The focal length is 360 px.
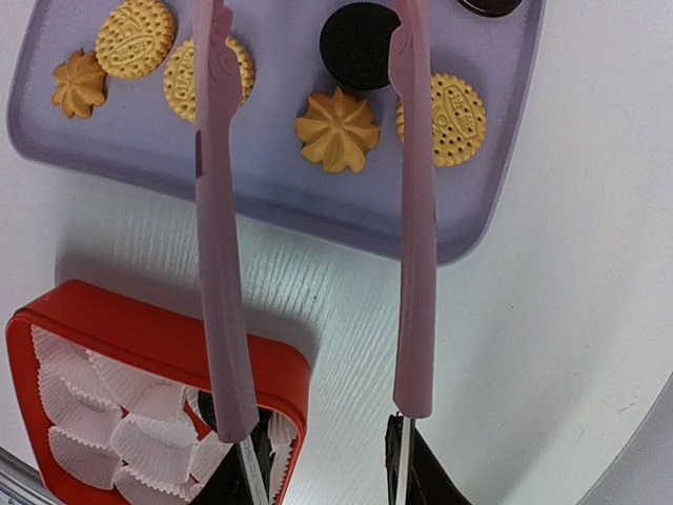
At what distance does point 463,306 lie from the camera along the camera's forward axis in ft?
0.676

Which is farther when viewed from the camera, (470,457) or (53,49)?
(470,457)

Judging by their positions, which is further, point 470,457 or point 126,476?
point 470,457

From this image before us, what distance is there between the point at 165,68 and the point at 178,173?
5.9 cm

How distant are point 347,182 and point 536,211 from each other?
0.116 m

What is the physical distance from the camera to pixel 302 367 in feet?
0.651

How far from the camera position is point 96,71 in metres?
0.158

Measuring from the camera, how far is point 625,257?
201 mm

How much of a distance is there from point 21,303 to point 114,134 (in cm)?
15.5

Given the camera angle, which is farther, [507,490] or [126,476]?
[507,490]

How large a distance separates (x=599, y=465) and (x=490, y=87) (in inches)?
14.97

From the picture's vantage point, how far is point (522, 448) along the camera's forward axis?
0.792ft

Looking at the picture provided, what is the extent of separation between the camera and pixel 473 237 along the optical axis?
186 millimetres

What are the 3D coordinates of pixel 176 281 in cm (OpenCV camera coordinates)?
(-9.0, 1.7, 19.9)

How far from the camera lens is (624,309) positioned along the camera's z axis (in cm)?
21.1

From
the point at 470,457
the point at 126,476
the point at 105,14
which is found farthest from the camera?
the point at 470,457

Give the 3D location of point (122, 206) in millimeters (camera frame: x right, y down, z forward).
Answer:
(-121, -27, 187)

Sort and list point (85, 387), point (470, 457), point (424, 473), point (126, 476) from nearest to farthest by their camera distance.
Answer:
point (424, 473), point (85, 387), point (126, 476), point (470, 457)

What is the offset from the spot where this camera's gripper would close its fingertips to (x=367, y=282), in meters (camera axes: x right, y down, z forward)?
(0.022, -0.036, 0.108)

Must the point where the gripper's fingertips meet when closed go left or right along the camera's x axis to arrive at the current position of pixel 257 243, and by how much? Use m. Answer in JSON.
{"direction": "left", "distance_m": 0.039}

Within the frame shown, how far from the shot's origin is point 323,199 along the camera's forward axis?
0.613ft

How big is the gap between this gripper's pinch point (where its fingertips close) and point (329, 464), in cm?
17.9

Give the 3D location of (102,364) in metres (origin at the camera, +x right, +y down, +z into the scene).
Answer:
(-0.136, 0.067, 0.181)

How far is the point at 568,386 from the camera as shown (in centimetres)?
22.7

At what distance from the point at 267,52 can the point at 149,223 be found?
0.115 meters

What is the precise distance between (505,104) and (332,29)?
101 mm

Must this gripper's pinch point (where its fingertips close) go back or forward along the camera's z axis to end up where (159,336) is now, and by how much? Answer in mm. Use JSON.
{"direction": "forward", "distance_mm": 81}
